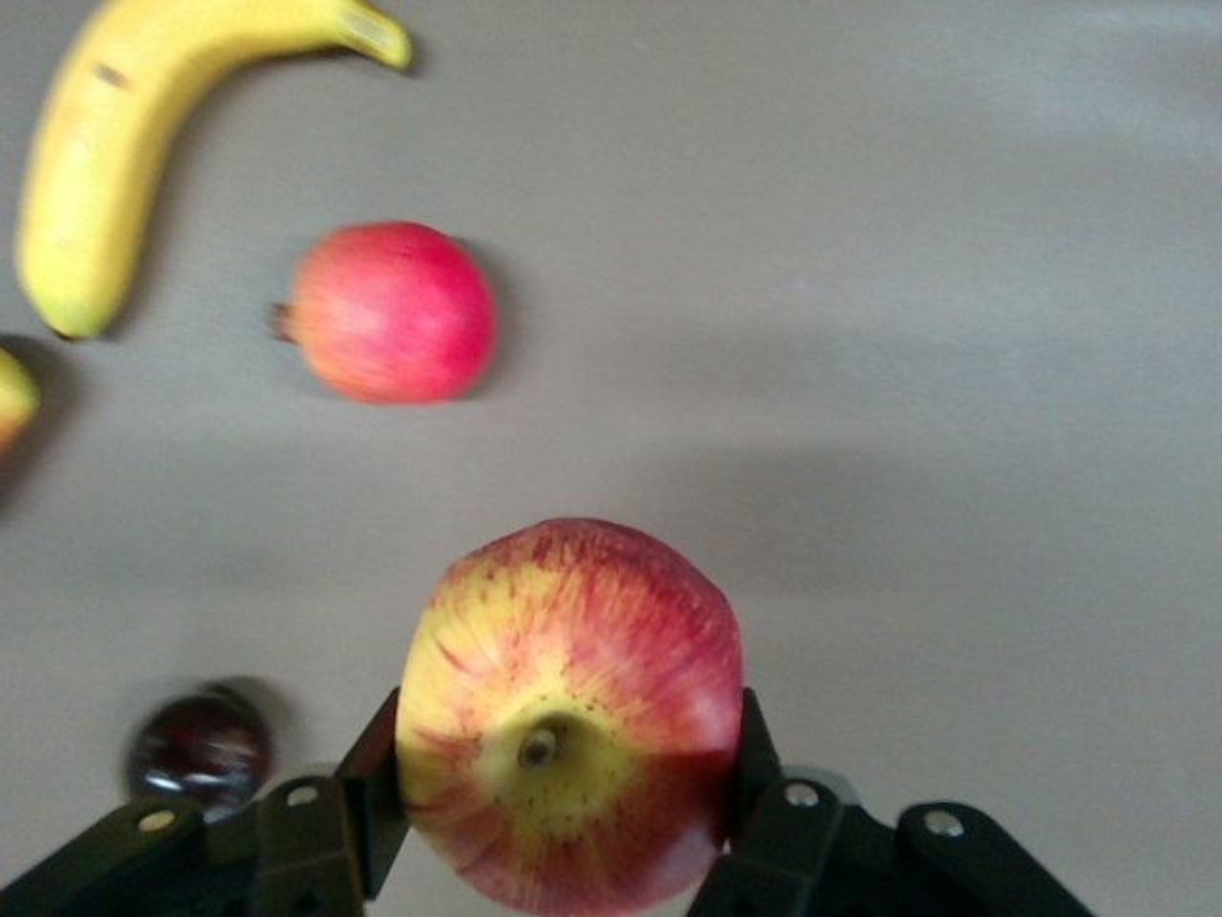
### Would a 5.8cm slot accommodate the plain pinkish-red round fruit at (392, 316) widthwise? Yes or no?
no

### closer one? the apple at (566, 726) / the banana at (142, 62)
apple

